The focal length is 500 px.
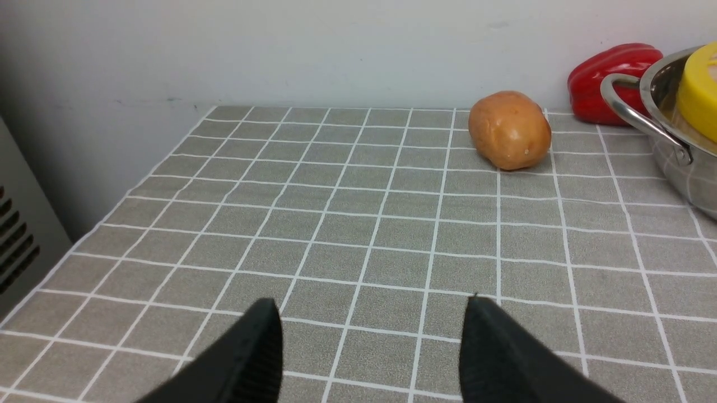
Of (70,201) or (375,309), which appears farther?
(70,201)

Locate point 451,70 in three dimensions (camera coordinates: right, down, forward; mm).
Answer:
(100, -150, 555)

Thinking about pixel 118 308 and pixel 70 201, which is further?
pixel 70 201

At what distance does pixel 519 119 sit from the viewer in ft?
1.389

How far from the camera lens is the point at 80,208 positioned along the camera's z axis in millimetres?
784

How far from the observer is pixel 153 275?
0.372 m

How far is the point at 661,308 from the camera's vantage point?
0.313 metres

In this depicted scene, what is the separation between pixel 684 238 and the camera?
363 mm

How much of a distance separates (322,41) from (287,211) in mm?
229

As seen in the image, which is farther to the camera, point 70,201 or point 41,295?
point 70,201

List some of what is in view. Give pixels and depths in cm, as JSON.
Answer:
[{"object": "pot", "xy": [680, 162], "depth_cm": 36.9}]

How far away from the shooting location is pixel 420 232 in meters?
0.392

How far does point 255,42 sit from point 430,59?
19.6 cm

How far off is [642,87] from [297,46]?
34.5 cm

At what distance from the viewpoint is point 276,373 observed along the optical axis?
0.110 metres

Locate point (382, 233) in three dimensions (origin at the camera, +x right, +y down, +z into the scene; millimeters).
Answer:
(18, 20, 394)

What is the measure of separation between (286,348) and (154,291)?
0.114 meters

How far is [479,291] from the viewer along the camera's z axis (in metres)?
0.335
